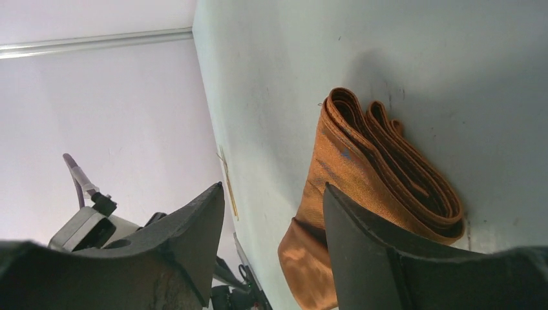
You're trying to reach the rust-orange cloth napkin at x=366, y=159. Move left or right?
Right
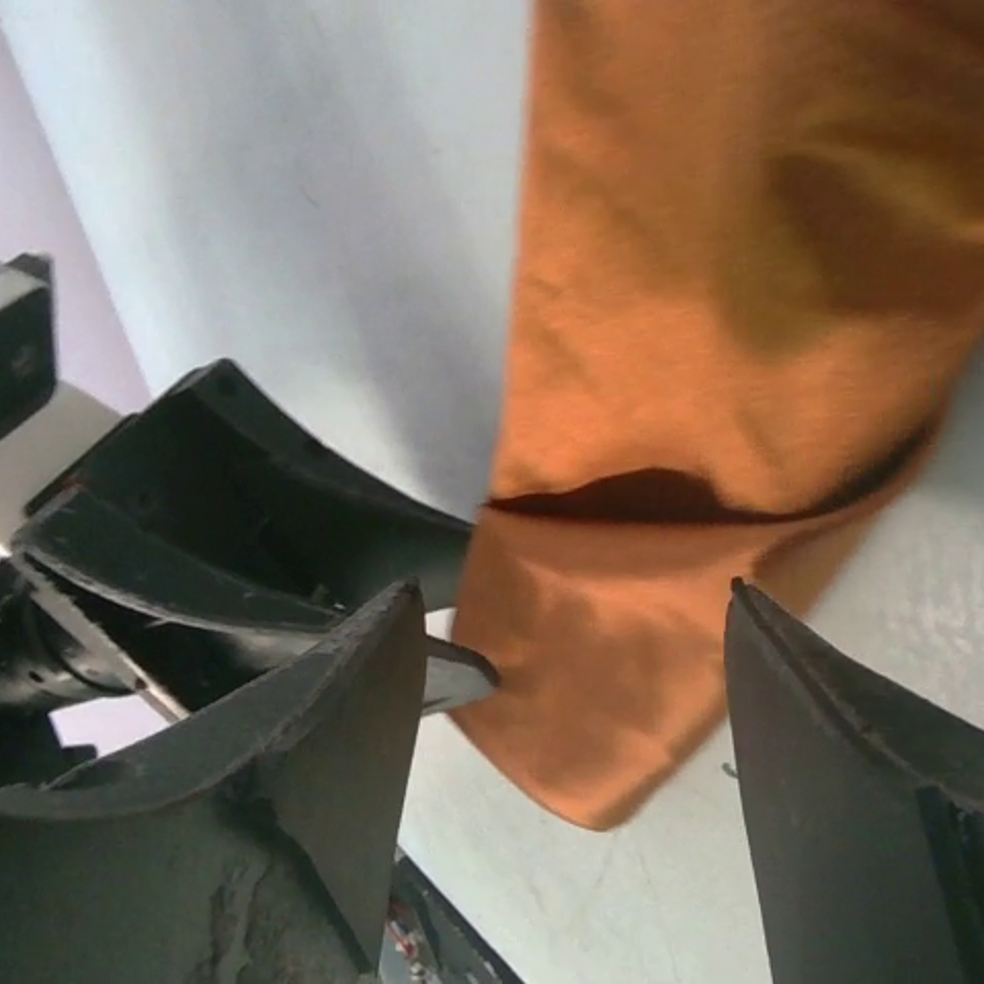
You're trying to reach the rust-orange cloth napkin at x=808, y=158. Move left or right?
Right
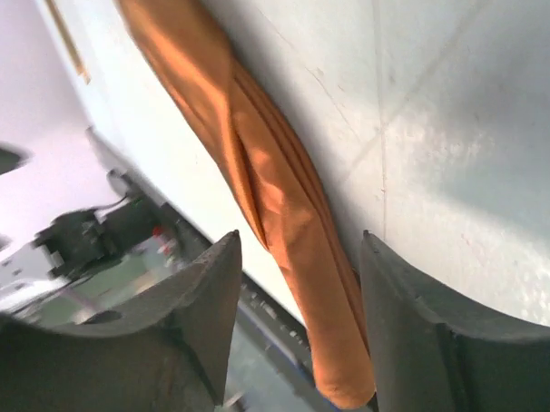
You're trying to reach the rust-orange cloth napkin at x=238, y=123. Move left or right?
Left
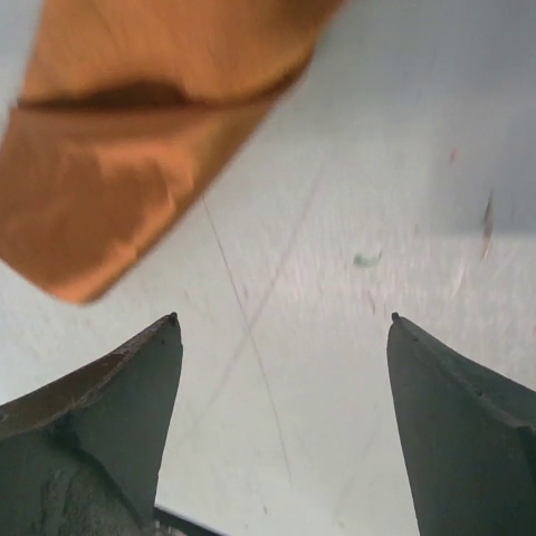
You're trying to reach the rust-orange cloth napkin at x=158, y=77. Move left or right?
Left
